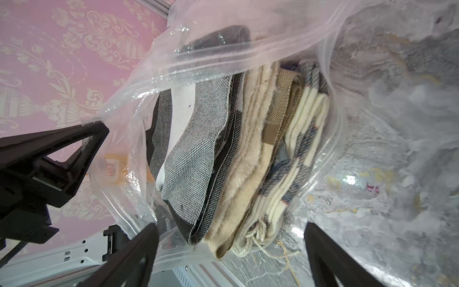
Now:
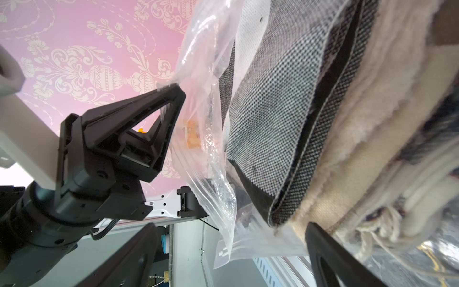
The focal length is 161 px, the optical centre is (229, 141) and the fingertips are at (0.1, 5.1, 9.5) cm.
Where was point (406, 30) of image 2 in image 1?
[254, 134]
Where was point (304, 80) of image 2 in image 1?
[208, 157]
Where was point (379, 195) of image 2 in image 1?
[254, 214]
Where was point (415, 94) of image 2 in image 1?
[259, 163]
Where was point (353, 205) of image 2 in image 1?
[238, 223]
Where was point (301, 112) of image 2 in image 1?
[208, 172]
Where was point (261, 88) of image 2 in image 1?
[186, 157]
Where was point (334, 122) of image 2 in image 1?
[226, 176]
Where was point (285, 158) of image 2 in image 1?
[200, 199]
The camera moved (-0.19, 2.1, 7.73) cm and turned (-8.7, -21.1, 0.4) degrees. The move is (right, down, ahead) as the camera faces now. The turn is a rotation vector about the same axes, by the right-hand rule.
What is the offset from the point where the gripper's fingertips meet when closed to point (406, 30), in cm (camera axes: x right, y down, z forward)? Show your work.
Same point in image 1: (254, 134)
Lens distortion: small
With the camera's turn undone = (254, 134) rotated by (8.7, 21.1, -0.4) degrees = (323, 106)
Parallax in x = 323 - 406 = -83 px
Pixels from centre = 323 - 229 = 94 px
Depth = (focal length * move right - pixels from centre * move ahead) / parallax = (161 * (-0.19) - 94 * 7.73) / (-83) = (-30.59 - 726.62) / (-83) = -757.21 / (-83) = 9.1 cm
Right of the camera ≈ 10.1 cm
Down from the camera ≈ -5.8 cm
From the fingertips = (right, down, depth) - fingertips = (10.1, -5.8, 9.1) - (0.1, 5.1, 9.5) = (10.0, -10.9, -0.4) cm
Between the fingers? no
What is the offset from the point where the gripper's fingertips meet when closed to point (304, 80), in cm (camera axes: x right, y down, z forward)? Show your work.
Same point in image 1: (208, 157)
Lens distortion: small, but non-square pixels can throw off triangulation
Estimated depth ≈ 9.1 cm
Right of the camera ≈ 4.2 cm
Down from the camera ≈ -3.2 cm
From the fingertips = (right, down, depth) - fingertips = (4.2, -3.2, 9.1) - (0.1, 5.1, 9.5) = (4.1, -8.3, -0.4) cm
Between the fingers? no
